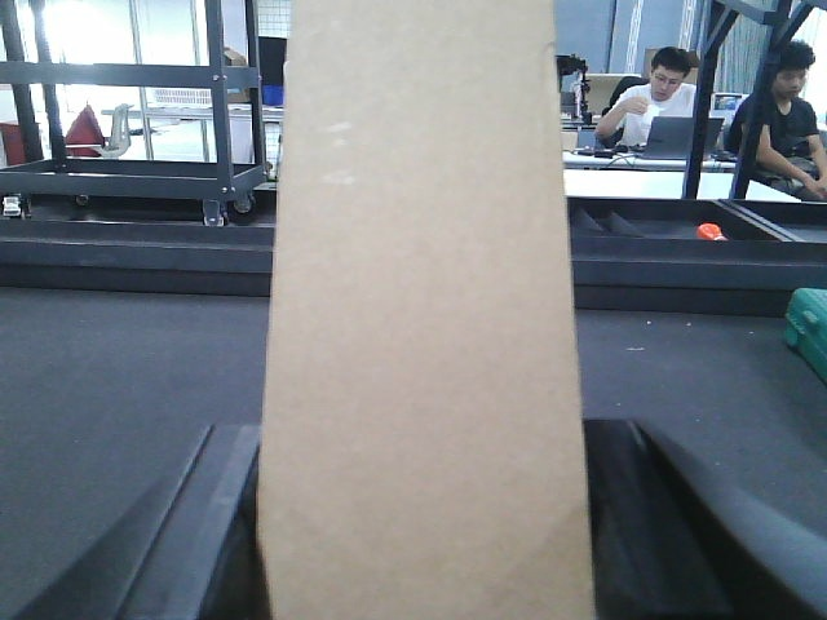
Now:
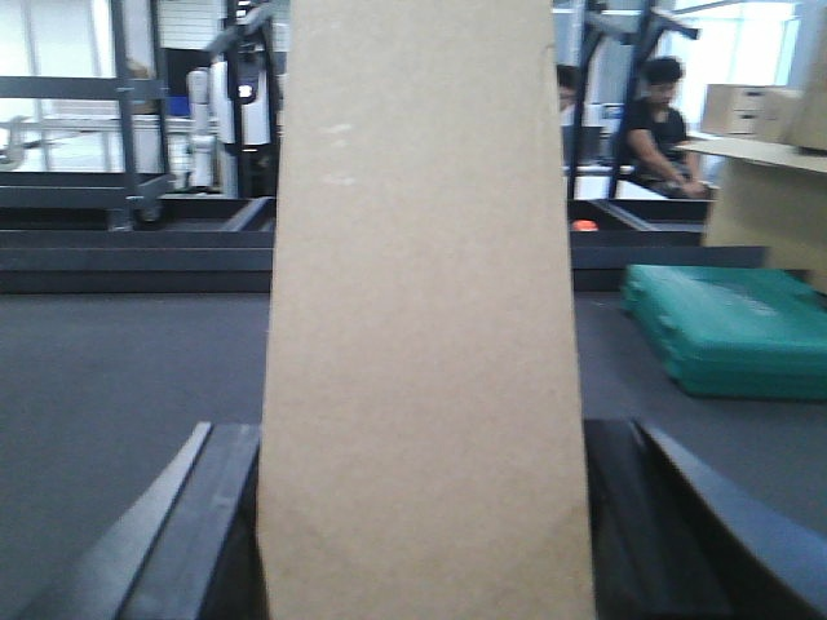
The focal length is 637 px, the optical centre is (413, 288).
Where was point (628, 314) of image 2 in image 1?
[795, 349]
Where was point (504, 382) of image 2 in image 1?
moved
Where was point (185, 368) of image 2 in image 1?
hidden
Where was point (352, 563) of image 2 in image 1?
moved
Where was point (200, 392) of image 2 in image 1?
hidden
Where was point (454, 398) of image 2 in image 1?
moved
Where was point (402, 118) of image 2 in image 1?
moved
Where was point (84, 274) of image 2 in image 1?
[174, 273]
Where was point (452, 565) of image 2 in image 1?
moved
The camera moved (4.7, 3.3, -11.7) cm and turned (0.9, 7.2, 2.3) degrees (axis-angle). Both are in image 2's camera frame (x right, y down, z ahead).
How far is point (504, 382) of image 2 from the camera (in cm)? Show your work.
In image 1: it moved, so can't triangulate
Depth ~ 9.0 cm
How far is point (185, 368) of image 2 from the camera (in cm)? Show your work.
In image 1: hidden, so can't triangulate
Depth ~ 81.8 cm
